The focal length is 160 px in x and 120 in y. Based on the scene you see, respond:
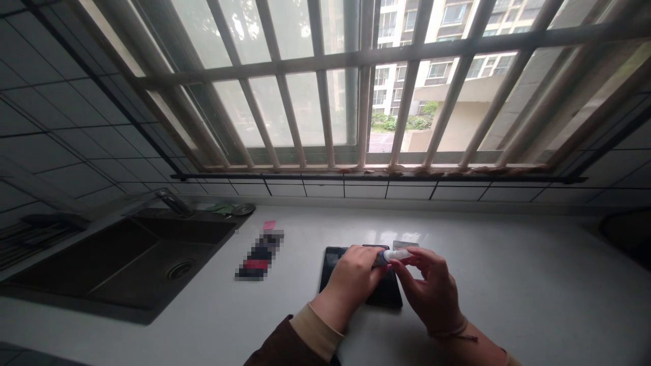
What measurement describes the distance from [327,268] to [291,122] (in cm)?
53.7

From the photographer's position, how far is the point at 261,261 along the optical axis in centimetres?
42.1

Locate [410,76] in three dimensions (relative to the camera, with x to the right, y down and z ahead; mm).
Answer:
(182, -322, 368)

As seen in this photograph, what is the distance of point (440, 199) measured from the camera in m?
0.579

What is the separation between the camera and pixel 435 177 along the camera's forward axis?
51.9cm

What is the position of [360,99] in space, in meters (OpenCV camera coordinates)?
(0.077, -0.284, 0.410)

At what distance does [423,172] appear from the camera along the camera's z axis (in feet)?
1.679

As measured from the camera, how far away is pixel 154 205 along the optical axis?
593 millimetres

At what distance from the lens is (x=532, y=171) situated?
46.9 cm

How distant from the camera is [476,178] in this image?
1.655 ft

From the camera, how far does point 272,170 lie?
59.9 cm

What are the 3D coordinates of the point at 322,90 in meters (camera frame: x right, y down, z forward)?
(-0.019, -0.310, 0.407)

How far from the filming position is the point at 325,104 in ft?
1.388

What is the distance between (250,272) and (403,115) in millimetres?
655
